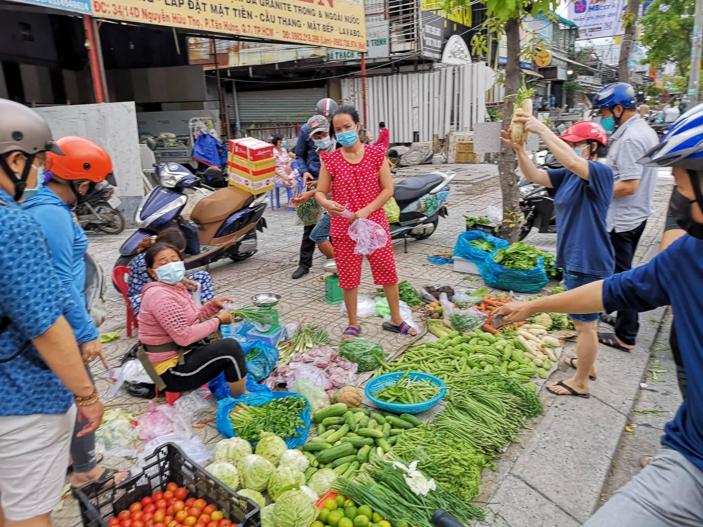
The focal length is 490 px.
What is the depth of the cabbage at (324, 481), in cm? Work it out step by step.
Edges: (313, 490), (333, 470)
True size ≈ 15.8 cm
Size in pixels = sqrt((333 - 313)^2 + (490 - 470)^2) = 28 px
Distance from the camera = focal length * true size / size in pixels = 490 * 15.8 / 28 = 276.5 cm
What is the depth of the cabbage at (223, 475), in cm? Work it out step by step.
Edges: (208, 465), (238, 487)
True size ≈ 21.0 cm
Size in pixels = sqrt((238 - 208)^2 + (487 - 465)^2) = 37 px
Distance from the camera = focal length * true size / size in pixels = 490 * 21.0 / 37 = 278.1 cm
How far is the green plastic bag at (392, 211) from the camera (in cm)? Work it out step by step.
Edges: (390, 197), (398, 222)
True size ≈ 36.0 cm
Size in pixels = sqrt((398 - 390)^2 + (222 - 197)^2) = 26 px
Distance from the camera = focal length * true size / size in pixels = 490 * 36.0 / 26 = 678.5 cm
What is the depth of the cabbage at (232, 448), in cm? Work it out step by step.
Edges: (213, 450), (252, 450)
True size ≈ 23.5 cm
Size in pixels = 252 - 213 = 39 px
Distance from the camera = focal length * true size / size in pixels = 490 * 23.5 / 39 = 295.3 cm
